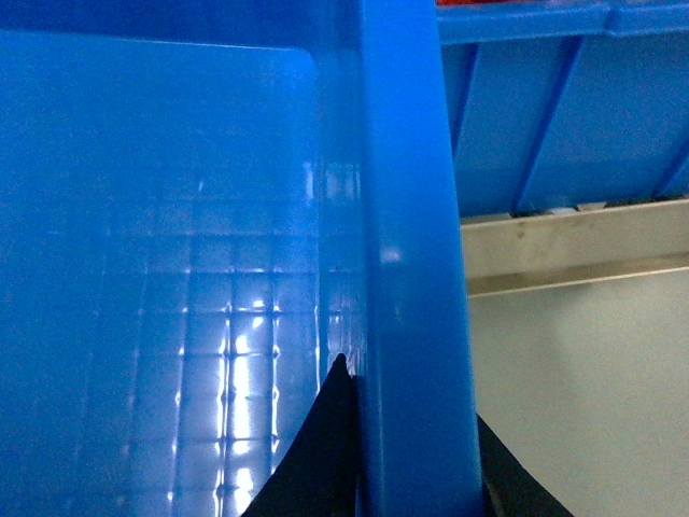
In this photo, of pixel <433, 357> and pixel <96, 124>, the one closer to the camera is pixel <433, 357>.
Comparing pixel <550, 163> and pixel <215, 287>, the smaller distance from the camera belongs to pixel <215, 287>.
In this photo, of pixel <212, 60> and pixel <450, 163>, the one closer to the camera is pixel <450, 163>.
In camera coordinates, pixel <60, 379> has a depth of 0.198 metres.
